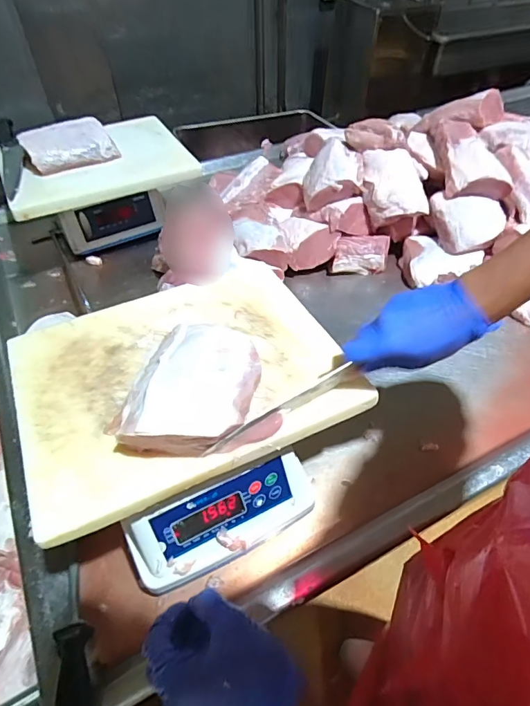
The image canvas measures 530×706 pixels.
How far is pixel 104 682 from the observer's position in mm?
439

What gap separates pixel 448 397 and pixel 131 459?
1.656ft

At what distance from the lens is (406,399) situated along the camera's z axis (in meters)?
0.70

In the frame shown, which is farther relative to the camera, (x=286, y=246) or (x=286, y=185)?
(x=286, y=185)

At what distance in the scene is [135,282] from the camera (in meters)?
0.99

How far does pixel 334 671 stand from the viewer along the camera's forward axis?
3.616 ft

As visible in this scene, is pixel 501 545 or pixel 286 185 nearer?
pixel 501 545

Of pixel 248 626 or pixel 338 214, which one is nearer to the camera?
pixel 248 626

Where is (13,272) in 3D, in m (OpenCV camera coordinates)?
(-0.563, -0.180, 0.989)

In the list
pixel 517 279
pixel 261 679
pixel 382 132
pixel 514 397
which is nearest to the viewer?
pixel 261 679

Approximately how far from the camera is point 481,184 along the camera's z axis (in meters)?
0.87

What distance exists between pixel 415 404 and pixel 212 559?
0.39 meters

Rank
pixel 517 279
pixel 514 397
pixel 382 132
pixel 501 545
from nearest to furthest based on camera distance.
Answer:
pixel 501 545
pixel 517 279
pixel 514 397
pixel 382 132

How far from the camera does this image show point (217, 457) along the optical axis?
1.447 ft

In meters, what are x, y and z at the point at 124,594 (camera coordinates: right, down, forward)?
(-0.169, 0.292, 0.511)

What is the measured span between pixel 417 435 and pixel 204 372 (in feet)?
1.22

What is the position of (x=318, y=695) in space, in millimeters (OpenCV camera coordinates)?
(132, 844, 1023)

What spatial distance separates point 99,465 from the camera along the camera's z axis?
438mm

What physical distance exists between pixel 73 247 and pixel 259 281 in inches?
22.53

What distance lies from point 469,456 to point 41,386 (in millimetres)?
592

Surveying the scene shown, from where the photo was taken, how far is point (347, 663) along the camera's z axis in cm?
112.4

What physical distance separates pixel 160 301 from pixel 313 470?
32.9 centimetres

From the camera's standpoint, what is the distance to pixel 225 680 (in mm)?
298
